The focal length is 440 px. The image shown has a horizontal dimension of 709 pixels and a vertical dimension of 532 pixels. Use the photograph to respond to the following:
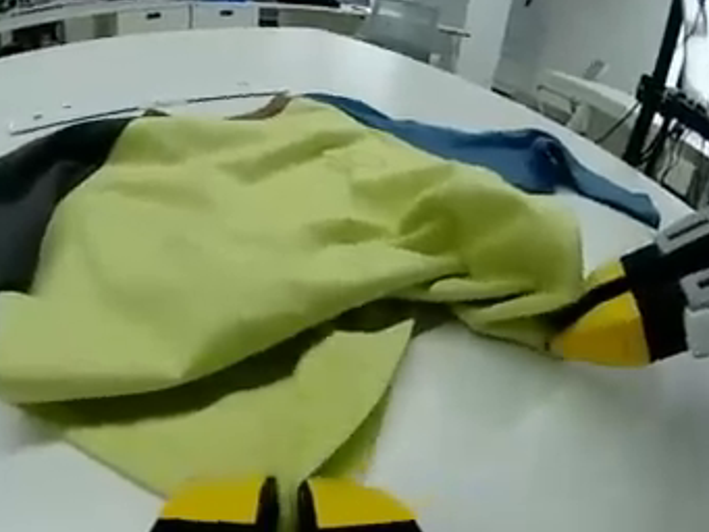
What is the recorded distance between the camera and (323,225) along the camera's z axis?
0.205 m

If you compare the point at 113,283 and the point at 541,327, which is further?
the point at 541,327

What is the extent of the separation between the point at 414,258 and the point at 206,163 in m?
0.144

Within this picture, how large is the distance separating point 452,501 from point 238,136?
25.2 centimetres

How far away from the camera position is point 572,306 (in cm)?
18.0

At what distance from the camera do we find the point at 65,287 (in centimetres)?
15.4

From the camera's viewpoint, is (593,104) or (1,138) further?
(593,104)

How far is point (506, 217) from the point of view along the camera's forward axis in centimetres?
18.4

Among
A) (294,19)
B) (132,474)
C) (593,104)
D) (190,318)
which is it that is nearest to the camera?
(132,474)

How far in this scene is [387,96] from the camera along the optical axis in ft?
1.666

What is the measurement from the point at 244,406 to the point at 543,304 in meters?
0.128

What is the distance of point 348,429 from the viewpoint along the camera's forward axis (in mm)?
131

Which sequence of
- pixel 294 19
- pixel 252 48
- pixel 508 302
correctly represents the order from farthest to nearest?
pixel 294 19
pixel 252 48
pixel 508 302

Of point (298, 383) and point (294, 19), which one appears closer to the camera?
point (298, 383)

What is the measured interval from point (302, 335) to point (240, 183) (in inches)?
4.73

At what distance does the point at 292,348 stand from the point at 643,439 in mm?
160

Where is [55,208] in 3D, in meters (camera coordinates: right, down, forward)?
(-0.159, -0.034, 0.196)

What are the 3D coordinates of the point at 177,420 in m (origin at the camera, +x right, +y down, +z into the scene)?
(-0.053, 0.048, 0.121)

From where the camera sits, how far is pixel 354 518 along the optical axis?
0.282ft

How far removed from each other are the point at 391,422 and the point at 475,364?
0.048 metres

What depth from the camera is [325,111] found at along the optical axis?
34.2 centimetres

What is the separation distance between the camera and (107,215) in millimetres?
199

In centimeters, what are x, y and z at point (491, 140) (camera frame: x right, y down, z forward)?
(14.2, -12.7, 41.9)
